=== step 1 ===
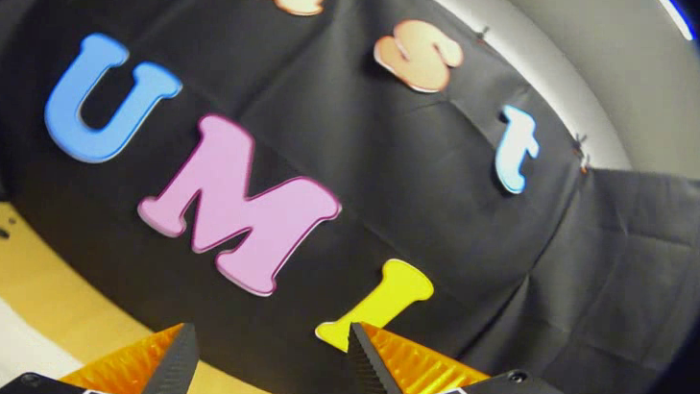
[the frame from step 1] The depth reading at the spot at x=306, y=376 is 28.9 inches.
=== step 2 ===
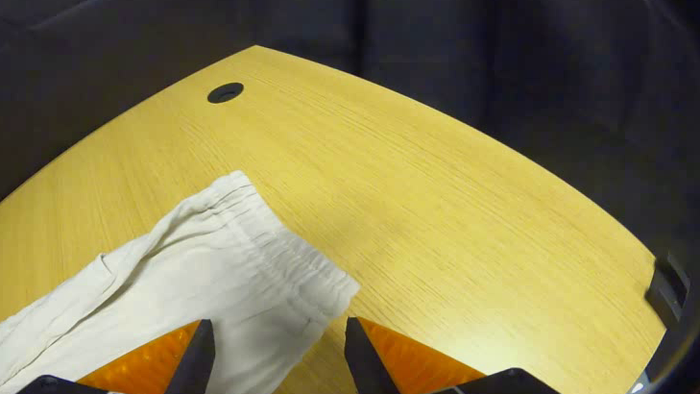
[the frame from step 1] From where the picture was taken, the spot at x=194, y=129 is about 23.5 inches away.
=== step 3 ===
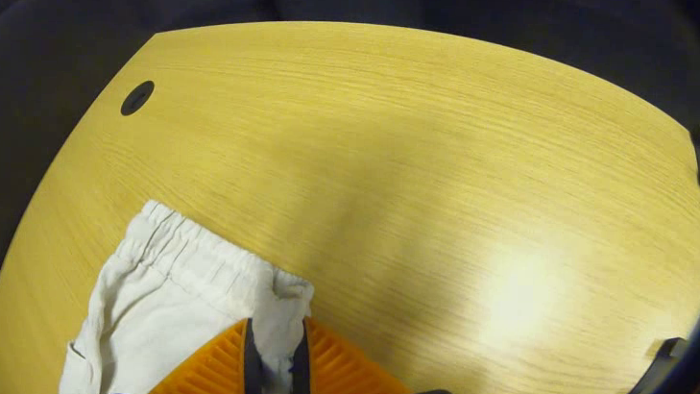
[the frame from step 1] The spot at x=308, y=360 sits 28.5 inches from the camera.
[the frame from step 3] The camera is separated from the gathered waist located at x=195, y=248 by 6.1 inches.
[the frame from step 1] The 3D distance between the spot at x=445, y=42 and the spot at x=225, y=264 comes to 35.8 inches.
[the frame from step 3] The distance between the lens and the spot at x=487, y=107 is 6.4 inches.
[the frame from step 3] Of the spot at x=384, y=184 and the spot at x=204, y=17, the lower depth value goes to the spot at x=384, y=184.
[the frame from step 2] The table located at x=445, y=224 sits 7.8 inches from the camera.
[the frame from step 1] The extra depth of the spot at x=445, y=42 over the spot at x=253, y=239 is 5.9 inches.
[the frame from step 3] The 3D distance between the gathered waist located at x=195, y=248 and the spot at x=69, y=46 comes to 18.0 inches.
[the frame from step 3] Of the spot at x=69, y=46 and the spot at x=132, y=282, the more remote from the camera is the spot at x=69, y=46.
